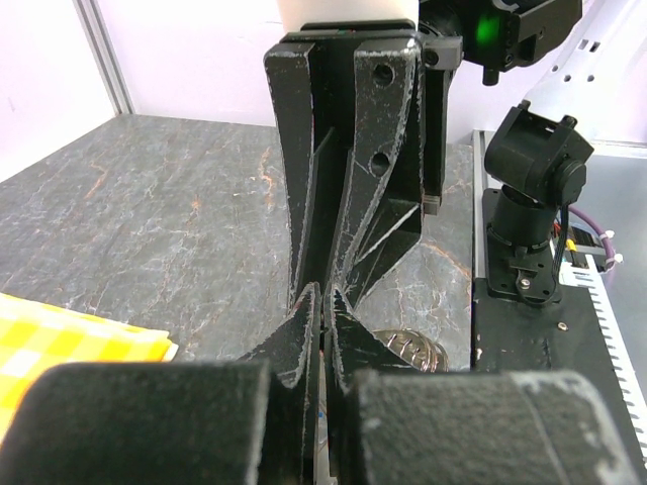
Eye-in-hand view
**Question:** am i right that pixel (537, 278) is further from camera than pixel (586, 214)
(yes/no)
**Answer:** No

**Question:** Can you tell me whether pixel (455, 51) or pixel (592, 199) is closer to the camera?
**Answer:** Pixel (455, 51)

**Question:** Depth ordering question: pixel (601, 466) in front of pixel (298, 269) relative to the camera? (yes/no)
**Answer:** Yes

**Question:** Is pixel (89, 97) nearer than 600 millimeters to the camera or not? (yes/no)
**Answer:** No

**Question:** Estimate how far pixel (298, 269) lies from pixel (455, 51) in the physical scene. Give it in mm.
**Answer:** 105 millimeters

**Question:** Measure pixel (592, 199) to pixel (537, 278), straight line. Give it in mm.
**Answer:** 210 millimeters

